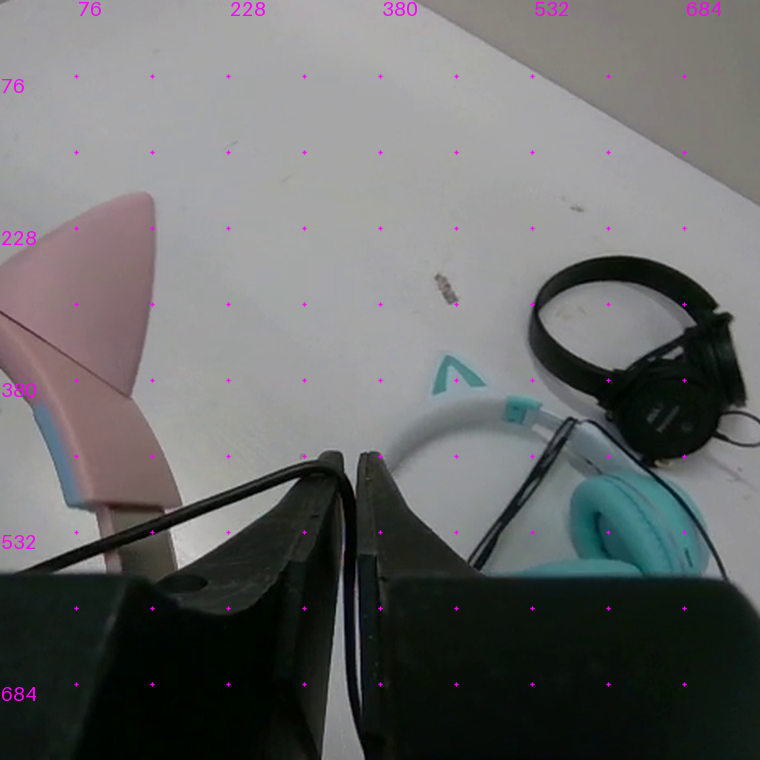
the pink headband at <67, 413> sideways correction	Left 53 millimetres
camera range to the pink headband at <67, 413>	122 millimetres
